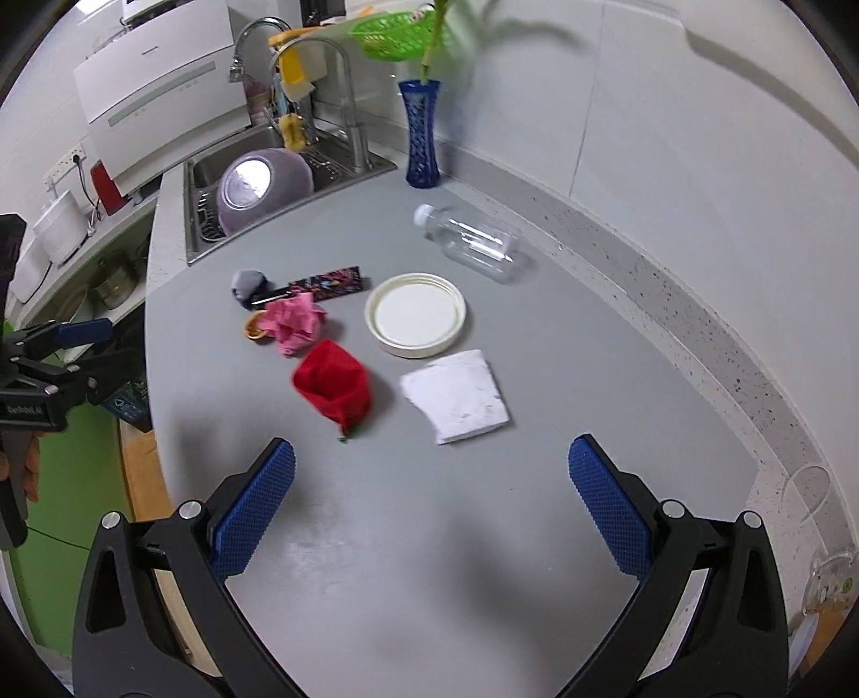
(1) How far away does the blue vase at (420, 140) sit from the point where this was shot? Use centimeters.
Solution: It's 41.5 cm away.
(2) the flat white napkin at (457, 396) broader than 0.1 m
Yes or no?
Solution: No.
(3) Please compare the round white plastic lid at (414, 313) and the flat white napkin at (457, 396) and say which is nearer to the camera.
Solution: The flat white napkin.
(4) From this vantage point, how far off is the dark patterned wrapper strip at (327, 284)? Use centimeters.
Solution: The camera is 33.3 cm from the dark patterned wrapper strip at (327, 284).
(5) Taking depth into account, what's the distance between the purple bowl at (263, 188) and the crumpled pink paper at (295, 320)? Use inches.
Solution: Somewhere around 13.6 in.
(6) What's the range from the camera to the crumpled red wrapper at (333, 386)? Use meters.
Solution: Depth: 0.241 m.
